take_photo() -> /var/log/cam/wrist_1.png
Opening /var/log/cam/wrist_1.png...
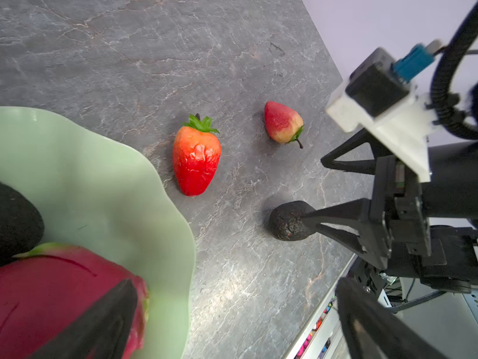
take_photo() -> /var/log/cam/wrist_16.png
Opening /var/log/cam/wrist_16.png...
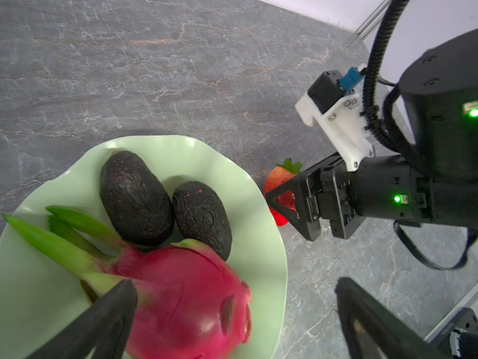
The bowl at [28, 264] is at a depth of 13.4cm.
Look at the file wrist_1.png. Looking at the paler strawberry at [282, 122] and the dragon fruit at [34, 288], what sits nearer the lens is the dragon fruit.
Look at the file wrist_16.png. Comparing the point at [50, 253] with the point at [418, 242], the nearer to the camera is the point at [50, 253].
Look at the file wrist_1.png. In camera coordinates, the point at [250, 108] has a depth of 34.4cm.
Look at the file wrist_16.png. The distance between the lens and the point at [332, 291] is 29.8cm.
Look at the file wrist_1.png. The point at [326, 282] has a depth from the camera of 32.9cm.
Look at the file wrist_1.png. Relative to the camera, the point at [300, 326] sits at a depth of 28.2cm.
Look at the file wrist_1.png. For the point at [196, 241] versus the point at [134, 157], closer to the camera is the point at [134, 157].
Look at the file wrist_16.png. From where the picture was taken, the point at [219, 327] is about 14.0cm away.
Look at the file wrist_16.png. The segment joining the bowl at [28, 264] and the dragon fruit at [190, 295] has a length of 11.4cm.
